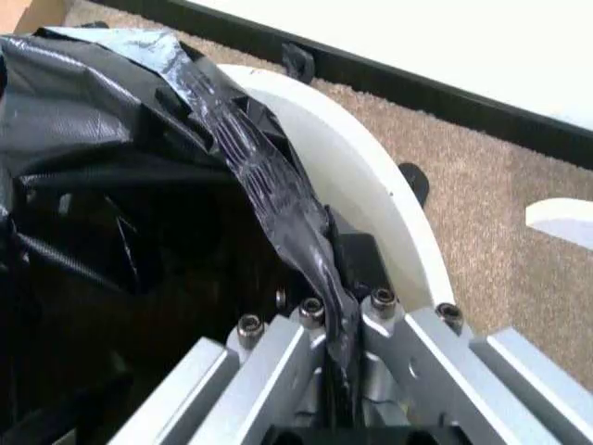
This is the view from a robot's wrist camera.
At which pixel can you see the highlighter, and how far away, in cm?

Highlighter not found

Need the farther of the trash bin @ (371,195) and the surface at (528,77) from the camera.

The surface at (528,77)

